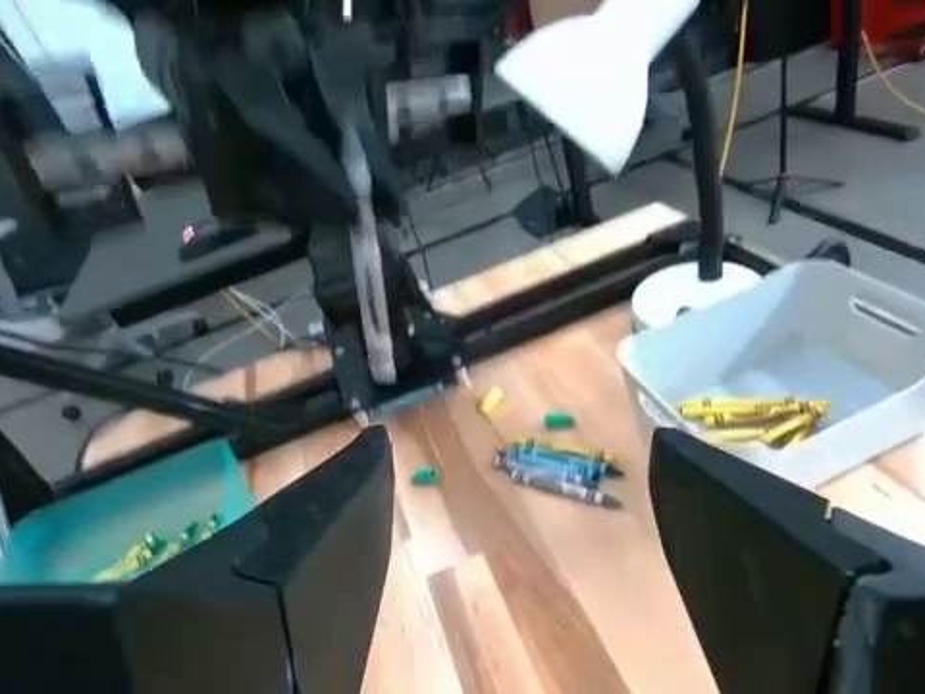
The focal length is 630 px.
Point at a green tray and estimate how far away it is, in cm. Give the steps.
Location: (78, 533)
Edge pixels: (99, 486), (125, 550)
Span in pixels = sqrt((125 - 99)^2 + (550 - 486)^2) = 69 px
Actual span ≈ 6.1 cm
Distance = focal length * actual span / span in pixels = 630 * 6.1 / 69 = 55.7 cm
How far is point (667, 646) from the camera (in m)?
0.362
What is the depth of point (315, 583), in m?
0.064
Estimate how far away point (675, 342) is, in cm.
48.6
